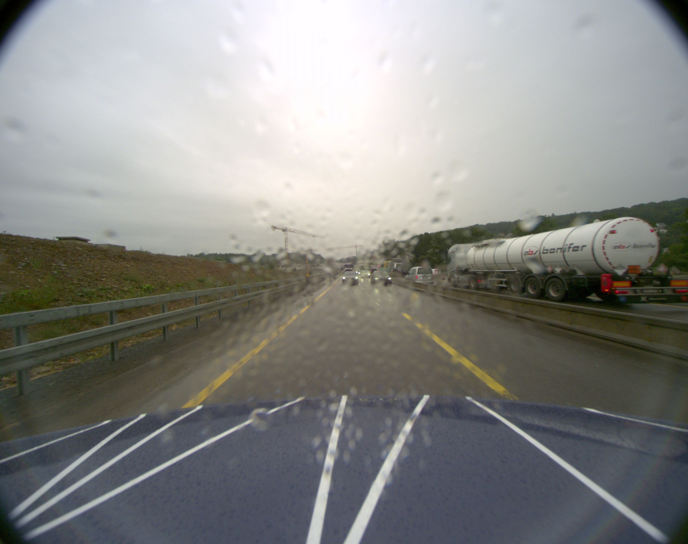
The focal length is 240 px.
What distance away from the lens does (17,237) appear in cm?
1075

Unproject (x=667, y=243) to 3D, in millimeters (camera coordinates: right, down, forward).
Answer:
(10554, -1022, 7919)

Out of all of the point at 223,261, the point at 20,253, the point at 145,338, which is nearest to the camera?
the point at 145,338

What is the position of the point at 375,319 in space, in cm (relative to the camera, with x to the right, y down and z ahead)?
(101, 151, 817)

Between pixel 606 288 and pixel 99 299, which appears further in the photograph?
pixel 99 299

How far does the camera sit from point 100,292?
10711 millimetres

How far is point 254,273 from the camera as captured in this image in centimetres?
3128

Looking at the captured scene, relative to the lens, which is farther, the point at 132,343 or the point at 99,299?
the point at 99,299

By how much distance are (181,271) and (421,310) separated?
1724 cm

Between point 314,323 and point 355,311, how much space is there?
93.8 inches

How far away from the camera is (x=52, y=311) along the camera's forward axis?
27.6 ft

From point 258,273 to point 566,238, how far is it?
30468 mm

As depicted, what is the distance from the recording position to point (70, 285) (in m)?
9.99

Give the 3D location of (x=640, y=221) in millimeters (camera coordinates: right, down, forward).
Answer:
(9951, -1777, 8147)

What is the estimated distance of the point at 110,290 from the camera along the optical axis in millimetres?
11241

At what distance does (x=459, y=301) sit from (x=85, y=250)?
767 inches

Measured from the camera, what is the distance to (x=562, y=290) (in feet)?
33.8

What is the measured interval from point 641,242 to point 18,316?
65.0ft

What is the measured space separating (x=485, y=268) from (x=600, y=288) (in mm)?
8109

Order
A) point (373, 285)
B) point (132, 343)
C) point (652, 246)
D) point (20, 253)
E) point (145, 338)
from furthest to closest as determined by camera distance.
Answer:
point (373, 285) → point (20, 253) → point (652, 246) → point (145, 338) → point (132, 343)

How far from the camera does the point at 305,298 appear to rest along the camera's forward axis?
610 inches

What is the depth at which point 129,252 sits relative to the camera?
16327 millimetres
